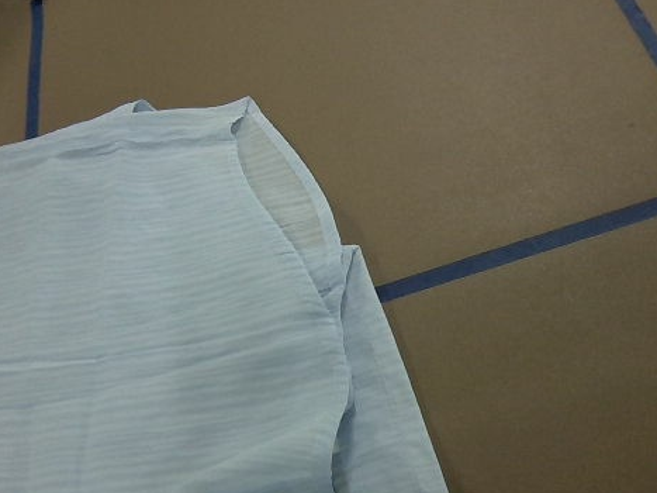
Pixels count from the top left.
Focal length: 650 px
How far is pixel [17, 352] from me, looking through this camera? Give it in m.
Approx. 0.384 meters

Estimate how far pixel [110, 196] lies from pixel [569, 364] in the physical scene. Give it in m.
Approx. 0.294 meters

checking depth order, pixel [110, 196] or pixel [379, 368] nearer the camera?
Pixel [379, 368]

